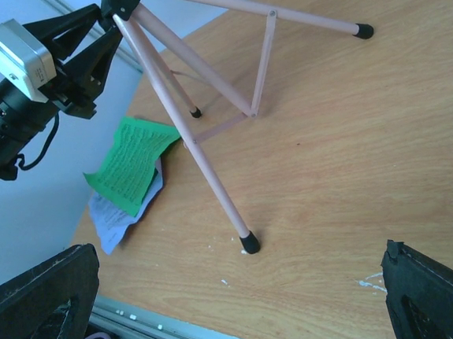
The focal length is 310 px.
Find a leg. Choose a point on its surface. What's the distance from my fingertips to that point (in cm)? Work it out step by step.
Where the fingertips would meet: at (239, 261), depth ≈ 9.5 cm
Leg: at (131, 31), depth ≈ 32.1 cm
Forward = object depth - fingertip depth = 32.1 - 9.5 = 22.6 cm
Right of the fingertips ≈ -11.0 cm
Down from the fingertips ≈ -15.9 cm
Straight-line distance = √(forward² + right² + down²) = √(22.6² + (-11.0)² + (-15.9)²) = 29.7 cm
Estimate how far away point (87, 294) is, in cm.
8.9
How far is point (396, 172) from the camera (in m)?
0.32
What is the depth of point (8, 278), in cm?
71.9
